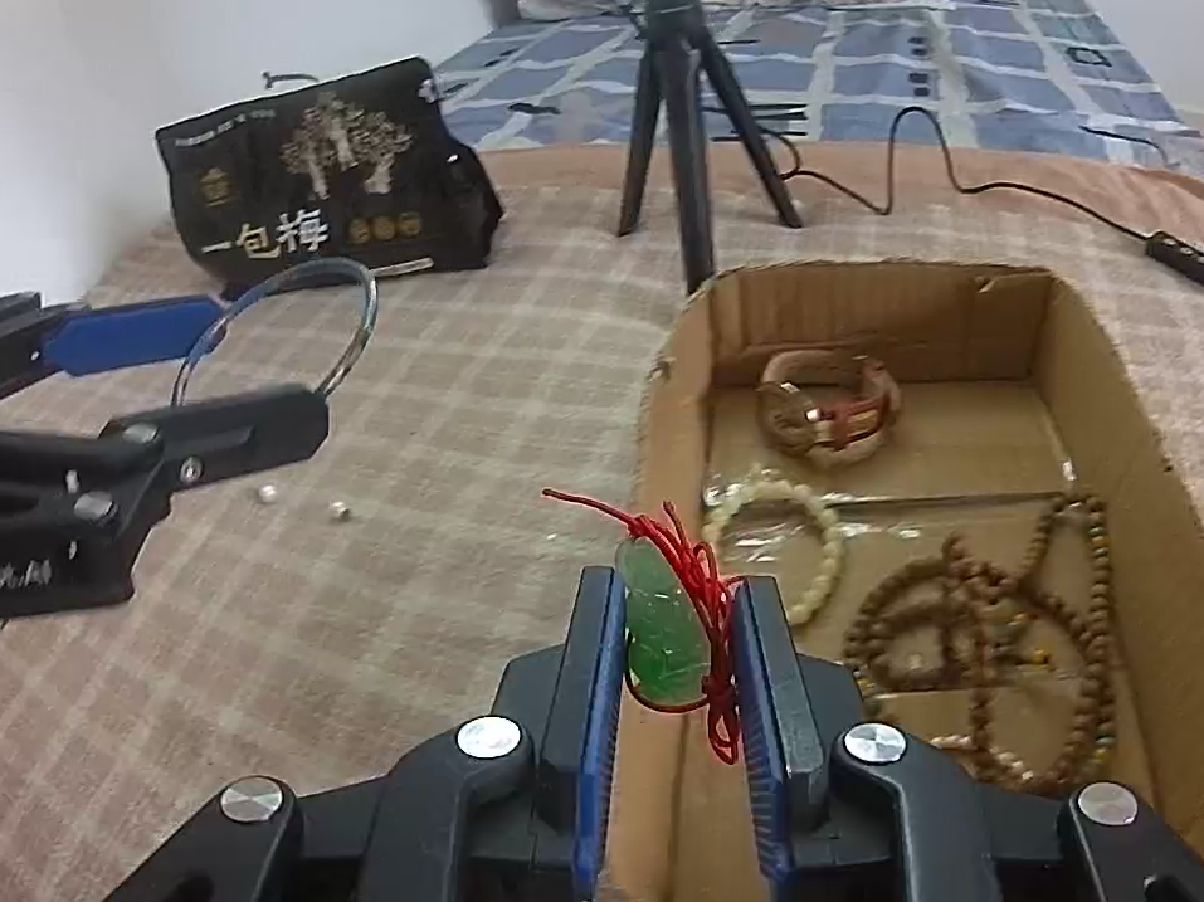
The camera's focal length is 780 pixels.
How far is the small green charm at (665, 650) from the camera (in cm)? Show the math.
Actual size: about 2.6 cm
Edges: (655, 549), (672, 708)
Size in the image = sqrt((672 - 655)^2 + (708 - 549)^2) = 160 px
Depth = focal length * actual size / size in the image = 780 * 2.6 / 160 = 12.7 cm
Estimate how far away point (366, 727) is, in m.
0.250
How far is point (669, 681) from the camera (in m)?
0.115
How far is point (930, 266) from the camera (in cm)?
32.1
